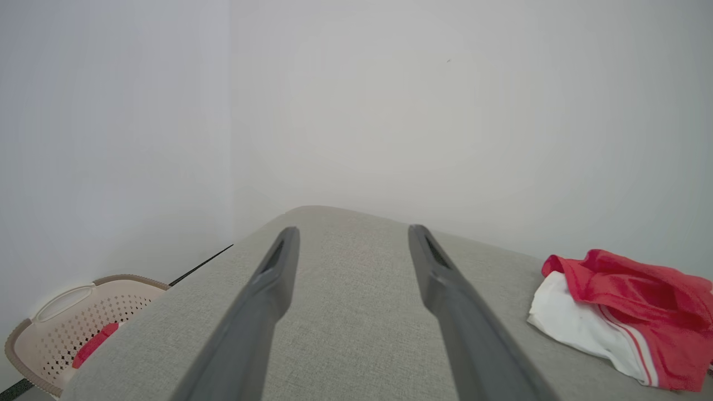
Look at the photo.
* **the garment @ x=630, y=312 camera range:** 31.2 centimetres
* **which farther point x=199, y=183 vs point x=107, y=251:** point x=199, y=183
* **point x=648, y=231 distance from viewpoint:** 58.9 centimetres
* **camera depth of point x=304, y=208:** 58.5 centimetres
* **more distant: point x=656, y=221 or point x=75, y=32:** point x=656, y=221
* **depth reading for point x=541, y=181:** 61.5 centimetres
